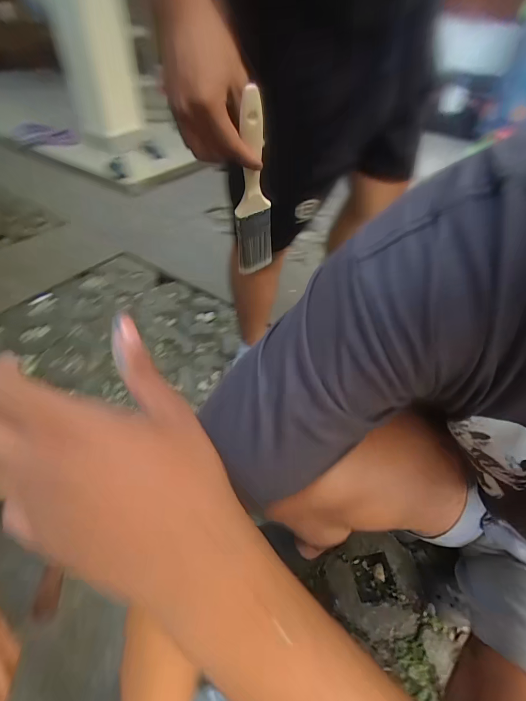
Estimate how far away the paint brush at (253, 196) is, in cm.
43.0
